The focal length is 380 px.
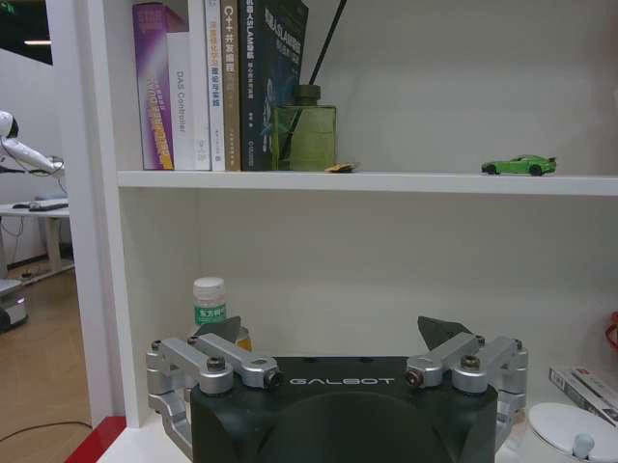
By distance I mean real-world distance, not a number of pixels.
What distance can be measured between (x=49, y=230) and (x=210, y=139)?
151.91 inches

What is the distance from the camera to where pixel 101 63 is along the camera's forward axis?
16.64 inches

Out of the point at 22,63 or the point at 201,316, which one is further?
the point at 22,63

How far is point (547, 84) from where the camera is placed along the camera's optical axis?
0.595m

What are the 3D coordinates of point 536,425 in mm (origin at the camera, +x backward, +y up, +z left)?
(-523, -262, -313)

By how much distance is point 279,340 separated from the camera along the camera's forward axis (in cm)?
72.5

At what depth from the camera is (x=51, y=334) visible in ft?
8.014

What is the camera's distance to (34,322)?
8.529 feet

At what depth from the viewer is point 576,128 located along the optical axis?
1.979 ft

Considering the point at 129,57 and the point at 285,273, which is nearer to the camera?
the point at 129,57

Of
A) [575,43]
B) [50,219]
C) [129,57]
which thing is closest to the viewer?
[129,57]

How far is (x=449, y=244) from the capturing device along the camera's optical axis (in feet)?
2.162

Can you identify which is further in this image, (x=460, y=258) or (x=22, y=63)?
(x=22, y=63)

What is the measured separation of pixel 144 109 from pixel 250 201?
0.796 feet

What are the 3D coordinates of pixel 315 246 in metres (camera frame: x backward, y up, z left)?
(-0.684, -0.017, -0.008)

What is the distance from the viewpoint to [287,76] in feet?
1.900

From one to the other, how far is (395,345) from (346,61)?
50.7cm

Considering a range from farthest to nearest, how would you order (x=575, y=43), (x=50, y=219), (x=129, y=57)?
(x=50, y=219), (x=575, y=43), (x=129, y=57)

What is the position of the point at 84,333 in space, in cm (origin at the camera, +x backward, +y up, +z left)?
(-76.8, -19.6, 46.0)

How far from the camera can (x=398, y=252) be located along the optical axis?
67.1cm

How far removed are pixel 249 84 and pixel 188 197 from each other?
260 mm

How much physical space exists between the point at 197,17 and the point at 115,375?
0.700 m

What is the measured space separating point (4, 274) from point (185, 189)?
11.265 feet
